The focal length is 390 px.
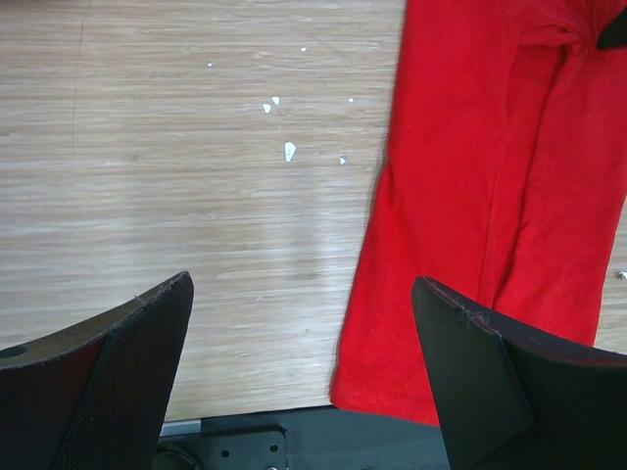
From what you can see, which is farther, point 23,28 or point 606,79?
point 606,79

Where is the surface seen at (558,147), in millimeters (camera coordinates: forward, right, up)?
(354, 227, 84)

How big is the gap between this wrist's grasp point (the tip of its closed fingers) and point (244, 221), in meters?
0.19

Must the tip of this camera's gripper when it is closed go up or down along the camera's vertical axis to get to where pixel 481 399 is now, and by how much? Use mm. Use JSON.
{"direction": "down", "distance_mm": 21}

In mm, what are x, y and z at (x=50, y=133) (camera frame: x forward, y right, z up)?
(307, -213, 84)

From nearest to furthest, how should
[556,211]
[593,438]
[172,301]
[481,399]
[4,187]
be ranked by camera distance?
[593,438], [481,399], [172,301], [4,187], [556,211]

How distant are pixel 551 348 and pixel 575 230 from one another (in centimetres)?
34.3

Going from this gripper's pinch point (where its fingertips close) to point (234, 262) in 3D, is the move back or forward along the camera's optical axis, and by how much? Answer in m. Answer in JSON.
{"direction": "forward", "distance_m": 0.176}

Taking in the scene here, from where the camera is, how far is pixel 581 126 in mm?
356

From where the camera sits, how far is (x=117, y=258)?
0.31 m

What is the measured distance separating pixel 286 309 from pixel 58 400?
26.6 cm

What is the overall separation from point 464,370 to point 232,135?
276mm

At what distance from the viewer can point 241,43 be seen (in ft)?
1.06

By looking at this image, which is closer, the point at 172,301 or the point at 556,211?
the point at 172,301

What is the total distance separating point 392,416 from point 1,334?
33.2 cm

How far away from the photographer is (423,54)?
0.34 meters

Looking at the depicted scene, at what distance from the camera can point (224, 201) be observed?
0.32 metres

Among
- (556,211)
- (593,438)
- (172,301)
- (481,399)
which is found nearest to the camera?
(593,438)

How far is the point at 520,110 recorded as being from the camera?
35.0 centimetres

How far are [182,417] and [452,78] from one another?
1.229 ft

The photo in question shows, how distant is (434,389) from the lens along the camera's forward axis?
12.5 cm

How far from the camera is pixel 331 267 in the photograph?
1.099ft

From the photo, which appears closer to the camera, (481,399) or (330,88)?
(481,399)

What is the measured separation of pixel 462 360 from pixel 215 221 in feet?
0.84

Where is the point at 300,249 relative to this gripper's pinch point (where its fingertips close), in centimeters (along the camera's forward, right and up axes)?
(18.2, -0.9, 0.8)

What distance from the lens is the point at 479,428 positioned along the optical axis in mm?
93

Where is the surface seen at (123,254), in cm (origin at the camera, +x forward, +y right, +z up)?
(31.5, -15.7, -1.4)
